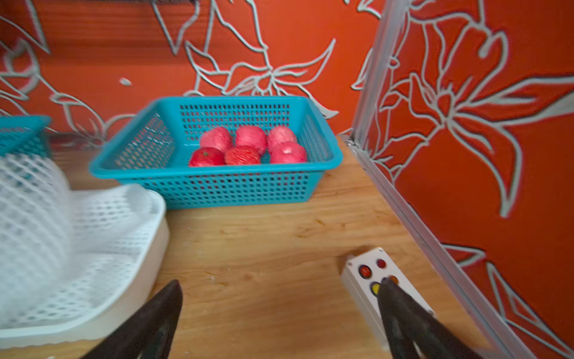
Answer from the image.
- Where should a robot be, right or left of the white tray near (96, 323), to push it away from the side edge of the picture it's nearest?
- Left.
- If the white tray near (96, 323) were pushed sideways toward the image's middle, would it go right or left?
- Right.
